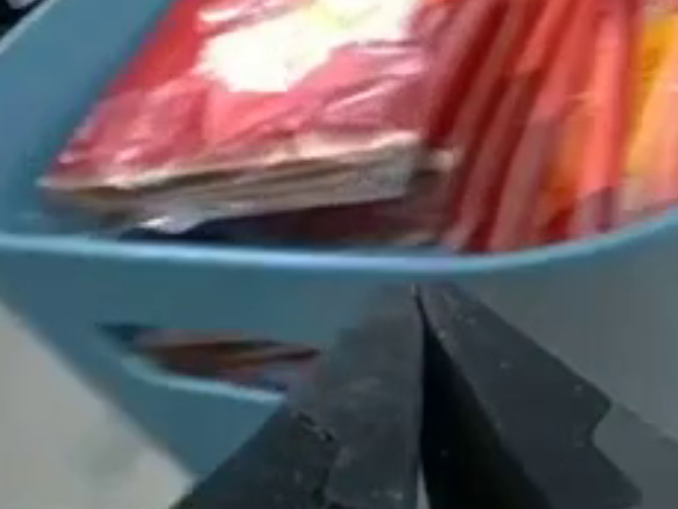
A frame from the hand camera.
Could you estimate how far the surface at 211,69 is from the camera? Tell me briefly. 8.6 inches, roughly.
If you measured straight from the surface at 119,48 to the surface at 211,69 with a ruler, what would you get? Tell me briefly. Roughly 1.8 inches in a straight line.
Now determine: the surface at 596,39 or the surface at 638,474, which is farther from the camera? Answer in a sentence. The surface at 596,39 sits farther back.
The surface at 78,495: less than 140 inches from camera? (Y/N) Y
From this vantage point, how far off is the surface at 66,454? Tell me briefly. 61.5 inches or so.
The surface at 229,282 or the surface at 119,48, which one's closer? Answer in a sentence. The surface at 229,282 is closer to the camera.
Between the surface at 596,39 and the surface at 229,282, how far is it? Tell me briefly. Around 5.6 inches.
